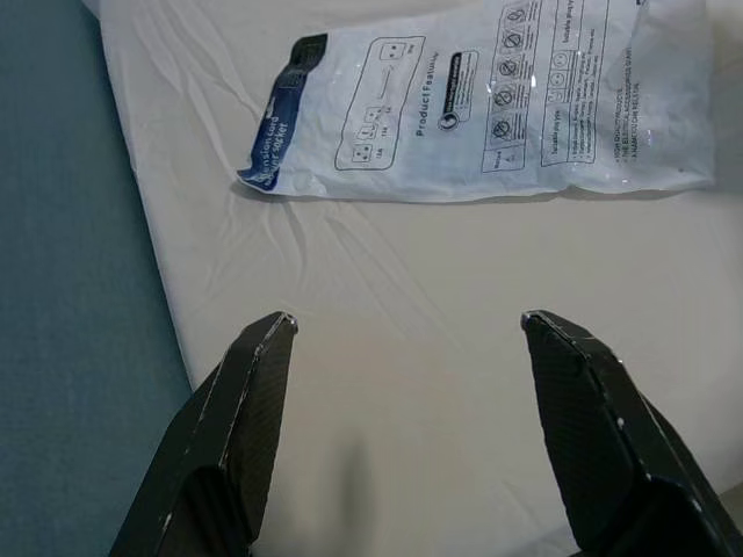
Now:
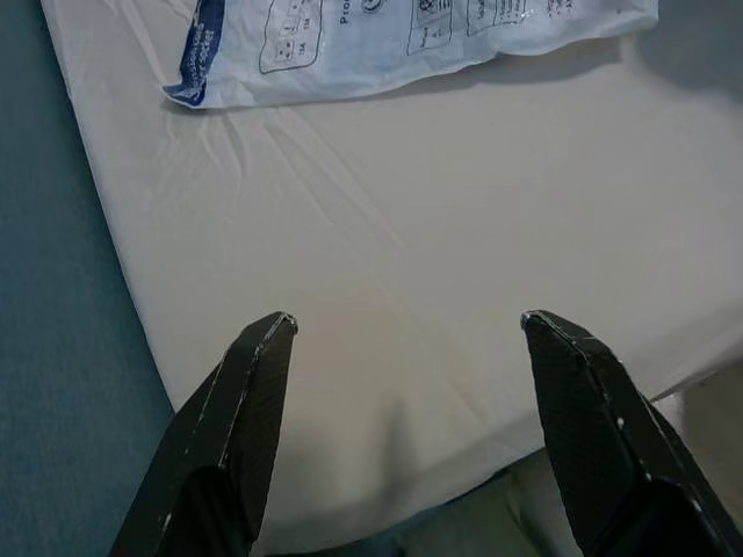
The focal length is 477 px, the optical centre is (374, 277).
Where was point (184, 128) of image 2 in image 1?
[246, 211]
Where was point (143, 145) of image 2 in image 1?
[207, 221]
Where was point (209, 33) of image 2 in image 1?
[283, 126]
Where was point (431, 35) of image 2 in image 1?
[504, 159]
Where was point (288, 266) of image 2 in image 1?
[358, 358]
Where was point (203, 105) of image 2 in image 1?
[275, 190]
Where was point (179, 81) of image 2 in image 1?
[248, 166]
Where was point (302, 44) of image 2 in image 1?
[380, 149]
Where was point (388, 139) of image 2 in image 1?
[462, 249]
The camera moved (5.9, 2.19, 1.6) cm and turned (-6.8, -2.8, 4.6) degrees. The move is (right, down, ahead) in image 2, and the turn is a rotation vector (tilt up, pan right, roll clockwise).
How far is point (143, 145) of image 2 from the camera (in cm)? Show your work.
Same point in image 1: (207, 221)
Lens distortion: small
Corrected for the turn = (207, 221) rotated by (6.8, 2.8, -4.6) degrees = (224, 177)
Shift in x = 224 - 143 = 81 px
Pixels from centre = 224 - 374 = -150 px
Depth = (focal length * move right - pixels from centre * move ahead) / shift = (477 * 5.9 - (-150) * 1.6) / 81 = (2814.3 - (-240)) / 81 = 3054.3 / 81 = 37.7 cm
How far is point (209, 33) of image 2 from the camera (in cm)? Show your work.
Same point in image 1: (283, 126)
Lens distortion: small
Corrected for the turn = (283, 126) rotated by (6.8, 2.8, -4.6) degrees = (289, 70)
Shift in x = 289 - 209 = 80 px
Pixels from centre = 289 - 374 = -85 px
Depth = (focal length * move right - pixels from centre * move ahead) / shift = (477 * 5.9 - (-85) * 1.6) / 80 = (2814.3 - (-136)) / 80 = 2950.3 / 80 = 36.9 cm
